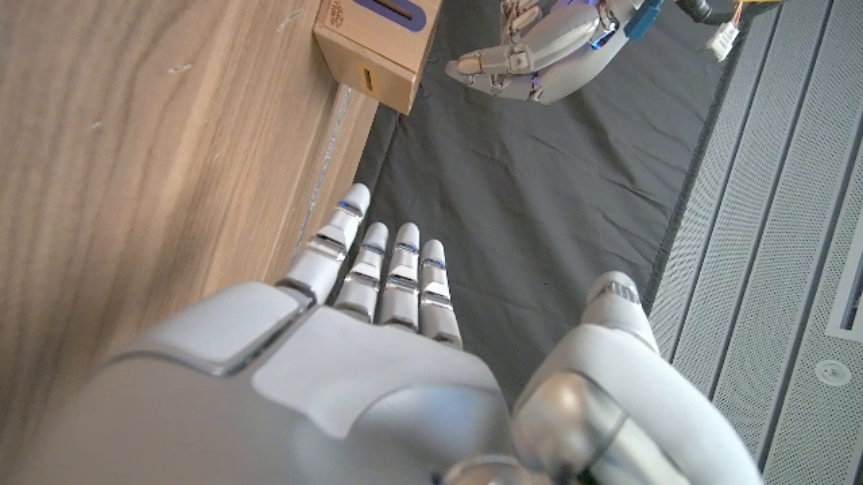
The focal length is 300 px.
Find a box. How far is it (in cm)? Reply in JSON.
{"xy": [372, 33], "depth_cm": 25.4}
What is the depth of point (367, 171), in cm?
67.5
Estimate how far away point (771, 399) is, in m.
1.142
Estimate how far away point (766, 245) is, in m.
1.292
